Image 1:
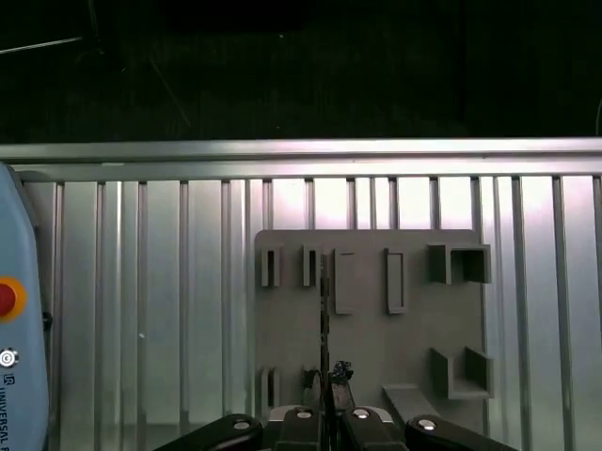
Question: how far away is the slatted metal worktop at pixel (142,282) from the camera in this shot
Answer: ~34.9 cm

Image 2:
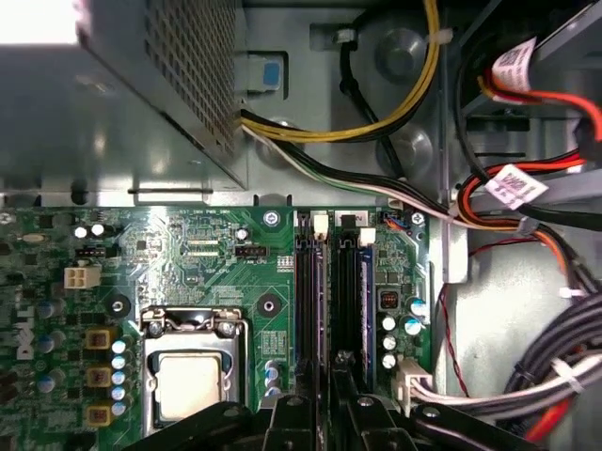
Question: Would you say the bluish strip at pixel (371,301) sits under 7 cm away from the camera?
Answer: no

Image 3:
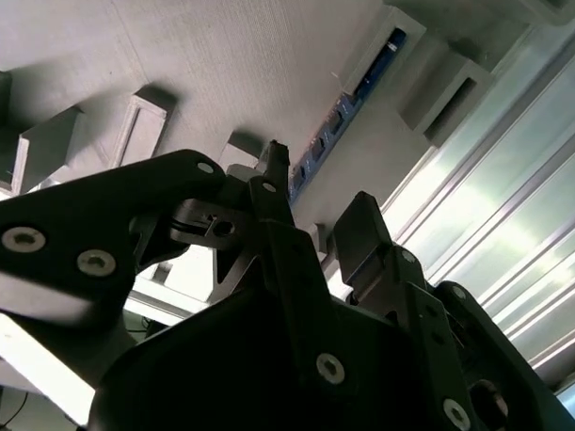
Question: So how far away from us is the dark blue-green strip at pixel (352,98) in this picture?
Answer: ~15.8 cm

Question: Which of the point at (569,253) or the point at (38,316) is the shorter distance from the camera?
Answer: the point at (38,316)

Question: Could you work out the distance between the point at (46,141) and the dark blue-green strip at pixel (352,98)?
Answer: ~13.7 cm

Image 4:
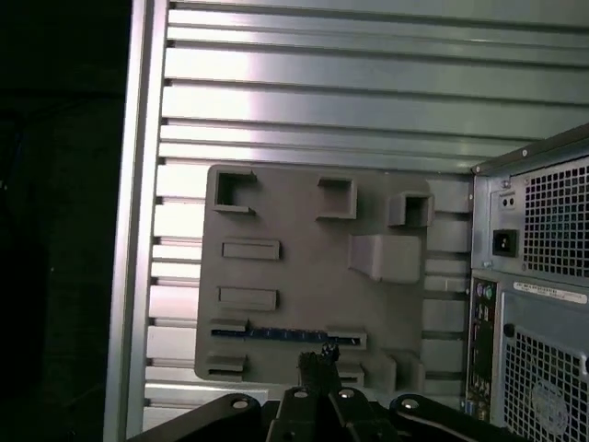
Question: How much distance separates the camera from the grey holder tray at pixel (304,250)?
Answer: ~35.4 cm

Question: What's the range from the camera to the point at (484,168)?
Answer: ~33.8 cm

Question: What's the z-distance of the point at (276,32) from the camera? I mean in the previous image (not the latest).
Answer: ~16.1 cm

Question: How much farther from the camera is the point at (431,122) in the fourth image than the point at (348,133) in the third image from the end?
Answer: 20.8 cm

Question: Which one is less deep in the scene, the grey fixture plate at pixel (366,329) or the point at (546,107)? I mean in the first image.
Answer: the grey fixture plate at pixel (366,329)

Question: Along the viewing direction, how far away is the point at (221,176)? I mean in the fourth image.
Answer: ~32.6 cm

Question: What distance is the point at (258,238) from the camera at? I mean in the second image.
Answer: ~18.5 cm

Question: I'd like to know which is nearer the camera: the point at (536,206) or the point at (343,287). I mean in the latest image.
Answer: the point at (536,206)

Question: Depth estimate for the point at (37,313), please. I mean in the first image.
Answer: ~31.3 cm

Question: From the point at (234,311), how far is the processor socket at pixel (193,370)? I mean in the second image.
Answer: ~3.4 cm

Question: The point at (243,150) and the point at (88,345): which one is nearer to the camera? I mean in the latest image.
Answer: the point at (243,150)

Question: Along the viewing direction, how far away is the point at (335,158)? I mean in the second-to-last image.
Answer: ~19.2 cm

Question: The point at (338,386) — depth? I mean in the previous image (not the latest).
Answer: ~6.2 cm

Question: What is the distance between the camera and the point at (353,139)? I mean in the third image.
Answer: ~18.6 cm

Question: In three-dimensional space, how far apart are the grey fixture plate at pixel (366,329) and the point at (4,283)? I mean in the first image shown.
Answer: ~31.3 cm

